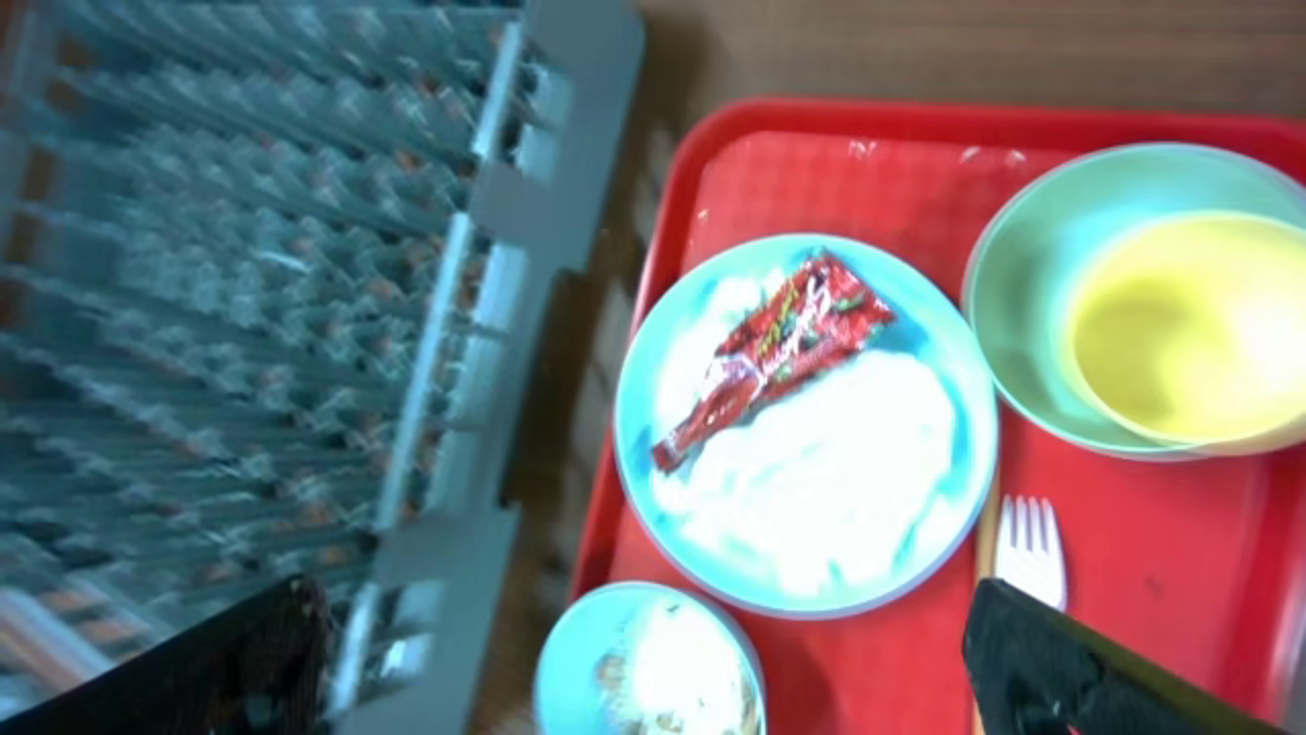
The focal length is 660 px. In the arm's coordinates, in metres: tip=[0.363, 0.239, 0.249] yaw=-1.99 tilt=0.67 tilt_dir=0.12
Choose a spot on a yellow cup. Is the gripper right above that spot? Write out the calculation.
Yellow cup: at (1204, 258)
Where the gripper would land: (837, 500)
Offset right in the image ≈ 0.127 m
Offset up in the image ≈ 0.086 m
Image right, in the arm's axes = (cos(yaw), sin(yaw)) = (cos(-1.99), sin(-1.99)) = (-0.407, -0.913)
Image up, in the arm's axes = (-sin(yaw), cos(yaw)) = (0.913, -0.407)
Move = offset right × image right + offset up × image up = 0.127 × (-0.407, -0.913) + 0.086 × (0.913, -0.407) = (0.027, -0.151) m
Goal = tip + move = (0.363, 0.239) + (0.027, -0.151) = (0.390, 0.088) m
Length of the move = √(0.027² + (-0.151)²) = 0.153 m
Lined up (within 0.02 m)? 0.153 ≥ 0.02, so no
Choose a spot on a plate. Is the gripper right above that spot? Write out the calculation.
Plate: at (927, 333)
Where the gripper would land: (837, 500)
Offset right in the image ≈ 0.044 m
Offset up in the image ≈ 0.076 m
Image right, in the arm's axes = (cos(yaw), sin(yaw)) = (cos(-1.99), sin(-1.99)) = (-0.407, -0.913)
Image up, in the arm's axes = (-sin(yaw), cos(yaw)) = (0.913, -0.407)
Move = offset right × image right + offset up × image up = 0.044 × (-0.407, -0.913) + 0.076 × (0.913, -0.407) = (0.051, -0.071) m
Goal = tip + move = (0.363, 0.239) + (0.051, -0.071) = (0.414, 0.168) m
Length of the move = √(0.051² + (-0.071)²) = 0.087 m
Lined up (within 0.02 m)? 0.087 ≥ 0.02, so no
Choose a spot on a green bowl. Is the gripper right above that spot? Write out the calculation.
Green bowl: at (1131, 184)
Where the gripper would land: (837, 500)
Offset right in the image ≈ 0.123 m
Offset up in the image ≈ 0.130 m
Image right, in the arm's axes = (cos(yaw), sin(yaw)) = (cos(-1.99), sin(-1.99)) = (-0.407, -0.913)
Image up, in the arm's axes = (-sin(yaw), cos(yaw)) = (0.913, -0.407)
Move = offset right × image right + offset up × image up = 0.123 × (-0.407, -0.913) + 0.130 × (0.913, -0.407) = (0.069, -0.165) m
Goal = tip + move = (0.363, 0.239) + (0.069, -0.165) = (0.432, 0.074) m
Length of the move = √(0.069² + (-0.165)²) = 0.179 m
Lined up (within 0.02 m)? 0.179 ≥ 0.02, so no
